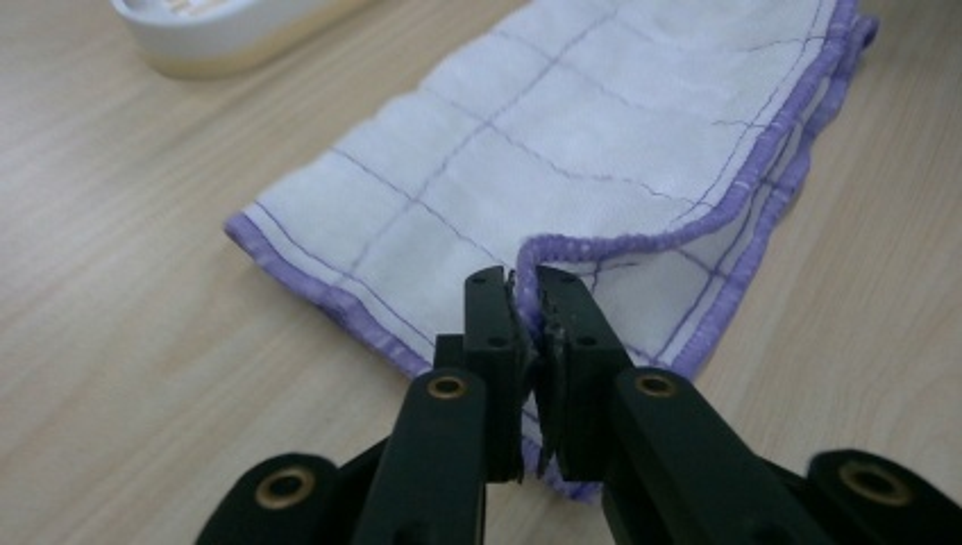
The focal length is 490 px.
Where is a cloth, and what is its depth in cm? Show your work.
Location: (588, 126)
Opposite edges: (271, 188), (799, 188)
Apparent size = 799 - 271 = 528 px
Actual size ~ 18.4 cm
Depth = focal length * actual size / apparent size = 490 * 18.4 / 528 = 17.1 cm
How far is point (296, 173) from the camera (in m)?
0.170
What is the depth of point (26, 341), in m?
0.140
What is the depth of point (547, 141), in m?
0.184
